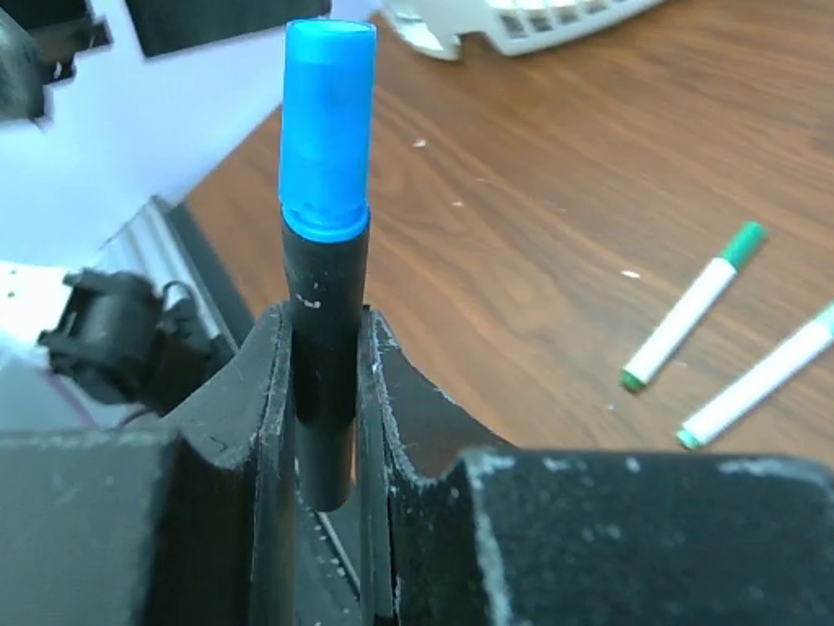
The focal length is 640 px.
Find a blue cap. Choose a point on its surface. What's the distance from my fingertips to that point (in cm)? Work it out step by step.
Where the fingertips would meet: at (327, 322), depth ~ 14.9 cm
Blue cap: at (329, 54), depth ~ 9.8 cm
Forward = object depth - fingertip depth = 9.8 - 14.9 = -5.1 cm
Right of the fingertips ~ 0.1 cm
Down from the fingertips ~ -4.7 cm
Straight-line distance = sqrt(forward**2 + right**2 + down**2) = sqrt((-5.1)**2 + 0.1**2 + (-4.7)**2) = 6.9 cm
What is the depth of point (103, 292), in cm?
47.0
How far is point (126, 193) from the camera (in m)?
0.760
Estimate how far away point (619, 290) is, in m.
0.405
